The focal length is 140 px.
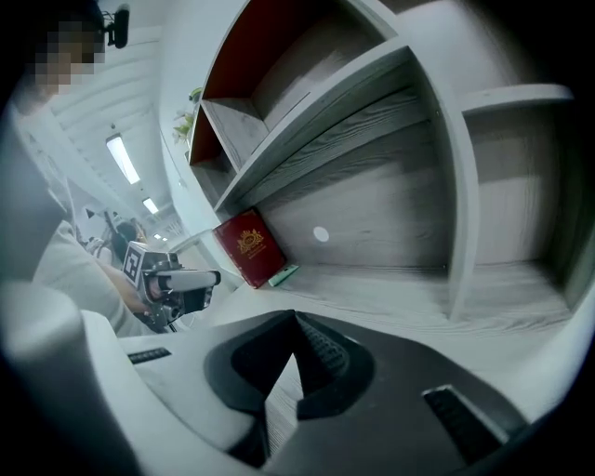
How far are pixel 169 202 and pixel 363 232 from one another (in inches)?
171.92

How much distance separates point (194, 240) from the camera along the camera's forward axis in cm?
80.4

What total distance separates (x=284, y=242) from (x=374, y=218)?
0.323 m

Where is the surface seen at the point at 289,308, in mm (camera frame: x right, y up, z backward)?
(-21, -186, -345)

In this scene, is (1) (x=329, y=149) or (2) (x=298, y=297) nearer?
(1) (x=329, y=149)

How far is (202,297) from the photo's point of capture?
22.3 cm

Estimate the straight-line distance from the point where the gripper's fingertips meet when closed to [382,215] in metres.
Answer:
0.241

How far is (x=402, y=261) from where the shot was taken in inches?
10.42

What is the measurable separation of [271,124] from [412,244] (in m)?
0.407

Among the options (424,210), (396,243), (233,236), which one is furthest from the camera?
(233,236)

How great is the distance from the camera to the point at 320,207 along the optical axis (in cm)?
33.2

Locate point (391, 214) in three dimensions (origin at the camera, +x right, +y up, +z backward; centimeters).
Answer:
(17.7, 4.4, -23.3)

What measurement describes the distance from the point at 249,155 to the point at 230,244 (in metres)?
0.301

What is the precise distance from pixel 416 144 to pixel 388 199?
103mm

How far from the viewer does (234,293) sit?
1.798 ft

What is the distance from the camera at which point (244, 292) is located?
1.707 feet

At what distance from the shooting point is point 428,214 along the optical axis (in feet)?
0.616

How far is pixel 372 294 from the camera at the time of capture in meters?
0.265

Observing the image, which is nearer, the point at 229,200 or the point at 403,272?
the point at 403,272

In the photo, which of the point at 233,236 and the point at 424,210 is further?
the point at 233,236

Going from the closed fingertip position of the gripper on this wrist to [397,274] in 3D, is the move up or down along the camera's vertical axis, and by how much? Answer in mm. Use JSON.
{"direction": "down", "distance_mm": 30}

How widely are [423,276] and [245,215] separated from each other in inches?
21.21

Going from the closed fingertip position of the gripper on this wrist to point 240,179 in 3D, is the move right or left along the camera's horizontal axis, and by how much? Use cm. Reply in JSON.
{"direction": "left", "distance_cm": 11.0}

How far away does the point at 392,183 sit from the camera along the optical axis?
20.4 centimetres

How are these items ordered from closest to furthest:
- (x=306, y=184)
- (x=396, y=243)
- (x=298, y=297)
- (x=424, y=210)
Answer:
(x=424, y=210) → (x=396, y=243) → (x=306, y=184) → (x=298, y=297)

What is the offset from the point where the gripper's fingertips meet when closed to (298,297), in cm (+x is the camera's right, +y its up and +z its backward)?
(1.0, -11.1, -26.1)

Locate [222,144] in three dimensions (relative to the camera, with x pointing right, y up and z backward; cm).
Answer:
(-14.7, 18.2, -22.6)
